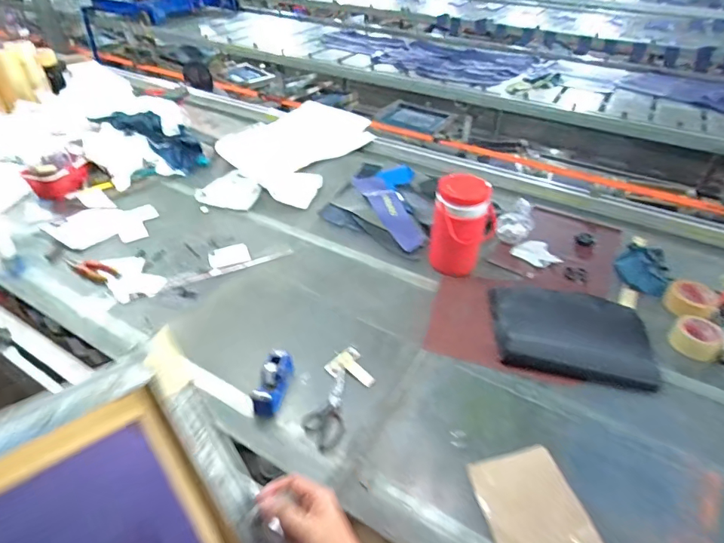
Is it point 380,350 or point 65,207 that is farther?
point 65,207

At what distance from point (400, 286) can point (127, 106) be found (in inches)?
59.71

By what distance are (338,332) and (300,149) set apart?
3.561 feet

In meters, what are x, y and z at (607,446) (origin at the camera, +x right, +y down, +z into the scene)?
(0.456, 0.324, 0.821)

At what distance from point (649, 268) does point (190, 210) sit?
1426 millimetres

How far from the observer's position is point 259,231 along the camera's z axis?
1.407 metres

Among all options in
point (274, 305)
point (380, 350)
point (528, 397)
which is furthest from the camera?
point (274, 305)

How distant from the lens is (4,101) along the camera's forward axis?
2074mm

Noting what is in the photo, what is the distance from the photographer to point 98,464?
495 mm

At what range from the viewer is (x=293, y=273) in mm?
1240

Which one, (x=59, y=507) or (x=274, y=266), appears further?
(x=274, y=266)

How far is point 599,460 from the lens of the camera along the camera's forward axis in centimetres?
80.8

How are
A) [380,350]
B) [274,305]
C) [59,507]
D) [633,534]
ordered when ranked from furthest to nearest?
[274,305] > [380,350] > [633,534] > [59,507]

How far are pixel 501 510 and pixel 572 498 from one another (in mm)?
125

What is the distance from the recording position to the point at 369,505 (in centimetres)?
75.3

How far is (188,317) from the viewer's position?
1.112m

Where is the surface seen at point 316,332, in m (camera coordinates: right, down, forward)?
(-0.112, 0.149, 1.083)

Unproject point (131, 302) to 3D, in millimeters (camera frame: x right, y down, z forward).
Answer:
(-600, 80, 1151)

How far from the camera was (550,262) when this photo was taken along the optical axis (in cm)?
124.0

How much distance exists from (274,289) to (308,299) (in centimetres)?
10.2

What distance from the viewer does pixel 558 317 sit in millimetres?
1050

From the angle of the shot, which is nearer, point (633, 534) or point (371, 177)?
point (633, 534)

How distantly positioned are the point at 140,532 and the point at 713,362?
1.072 meters
